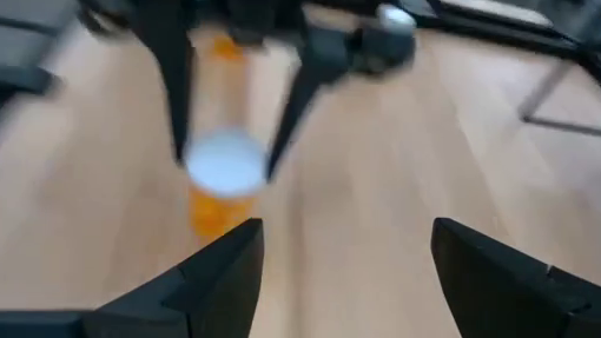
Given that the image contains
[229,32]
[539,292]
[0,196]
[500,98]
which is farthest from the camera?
[500,98]

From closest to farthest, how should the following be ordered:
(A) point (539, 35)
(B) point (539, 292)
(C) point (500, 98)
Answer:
(B) point (539, 292)
(C) point (500, 98)
(A) point (539, 35)

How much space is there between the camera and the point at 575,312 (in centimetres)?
5.5

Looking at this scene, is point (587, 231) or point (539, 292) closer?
point (539, 292)

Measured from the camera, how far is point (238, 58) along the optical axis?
0.416m

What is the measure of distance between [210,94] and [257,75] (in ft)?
0.201

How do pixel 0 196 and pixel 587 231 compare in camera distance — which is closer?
pixel 0 196

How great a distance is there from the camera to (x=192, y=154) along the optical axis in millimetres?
215

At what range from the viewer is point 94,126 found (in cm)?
31.1

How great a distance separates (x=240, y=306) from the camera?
8.3 centimetres

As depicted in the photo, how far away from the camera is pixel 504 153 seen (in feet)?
1.332

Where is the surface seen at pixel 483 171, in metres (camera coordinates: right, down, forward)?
(0.185, 0.002, 0.379)

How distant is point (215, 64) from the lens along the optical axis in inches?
15.78

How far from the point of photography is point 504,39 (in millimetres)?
593

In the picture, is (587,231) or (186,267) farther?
(587,231)

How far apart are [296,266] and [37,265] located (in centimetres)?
15.9

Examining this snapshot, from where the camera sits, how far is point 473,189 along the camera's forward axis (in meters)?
0.358

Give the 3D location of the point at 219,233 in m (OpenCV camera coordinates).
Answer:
(-0.054, 0.043, 0.257)

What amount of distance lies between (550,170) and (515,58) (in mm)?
251

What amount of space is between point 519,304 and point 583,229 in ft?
1.217

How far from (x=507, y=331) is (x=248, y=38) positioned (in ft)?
0.621

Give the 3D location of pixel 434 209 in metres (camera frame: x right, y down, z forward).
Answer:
(0.117, 0.035, 0.330)

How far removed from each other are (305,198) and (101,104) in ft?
0.633
